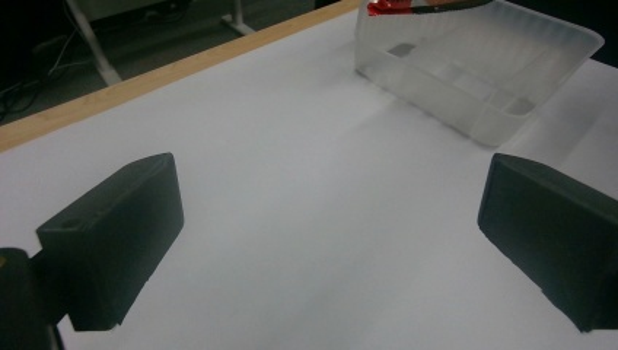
measured depth of the bin at (474, 80)	43 cm
measured depth of the spot at pixel (190, 178)	31 cm
measured depth of the spot at pixel (366, 110)	39 cm
measured depth of the spot at pixel (268, 178)	31 cm
measured depth of the spot at pixel (464, 311)	24 cm
measured depth of the spot at pixel (518, 188)	8 cm
Euclidean distance the spot at pixel (366, 110) to the bin at (474, 80)	17 cm
depth reading for the spot at pixel (372, 264)	26 cm
